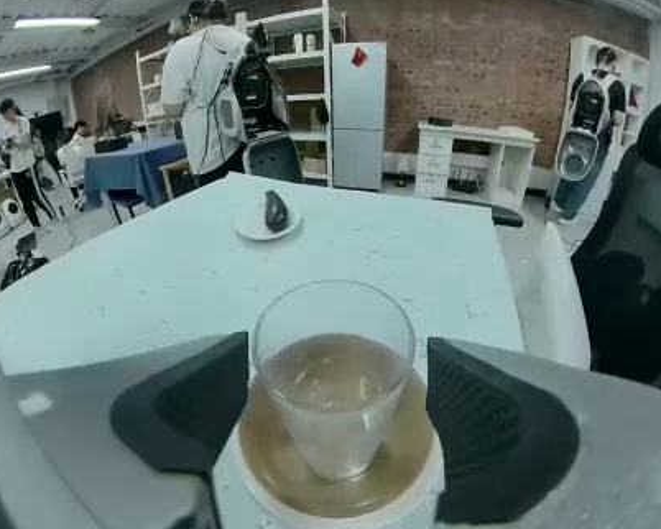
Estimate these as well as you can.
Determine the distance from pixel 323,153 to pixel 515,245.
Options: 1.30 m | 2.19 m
2.19 m
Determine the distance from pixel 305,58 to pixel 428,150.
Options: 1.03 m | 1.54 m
1.54 m
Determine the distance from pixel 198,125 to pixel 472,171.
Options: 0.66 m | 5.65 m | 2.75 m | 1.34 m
2.75 m
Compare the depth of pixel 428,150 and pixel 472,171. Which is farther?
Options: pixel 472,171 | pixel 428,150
pixel 472,171
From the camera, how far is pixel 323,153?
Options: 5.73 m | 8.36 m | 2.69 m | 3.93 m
2.69 m
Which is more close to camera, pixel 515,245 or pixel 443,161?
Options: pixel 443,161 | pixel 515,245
pixel 515,245
